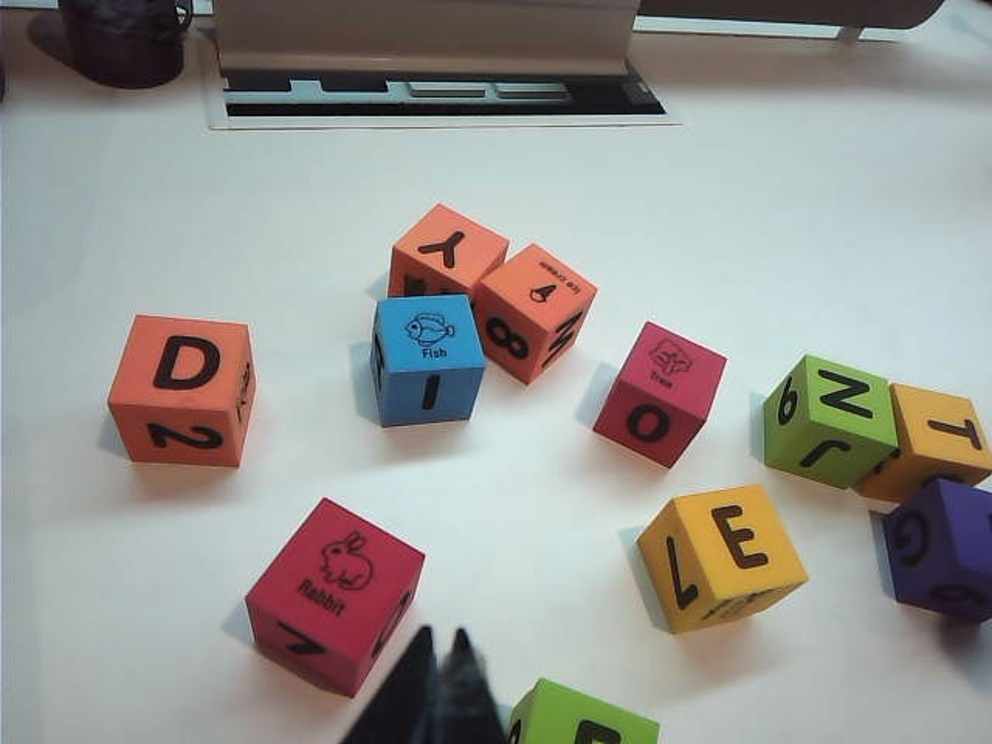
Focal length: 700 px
Query: In the camera view, does sliding the orange block at (x=180, y=399) away from the red block at (x=329, y=603) mean moving it left or right?
Result: Left.
Query: In the camera's image, would moving the lime green block at (x=828, y=417) straight to the right head it toward the orange block at (x=180, y=399)?
Result: No.
Query: To pass between the red block at (x=329, y=603) and the lime green block at (x=828, y=417) without going around either, which side of the lime green block at (x=828, y=417) should the fingers skim past, left or right?
Result: Left.
Query: Suppose the image is a map with north at the bottom. Is the lime green block at (x=828, y=417) north of the red block at (x=329, y=603)?
Result: No.
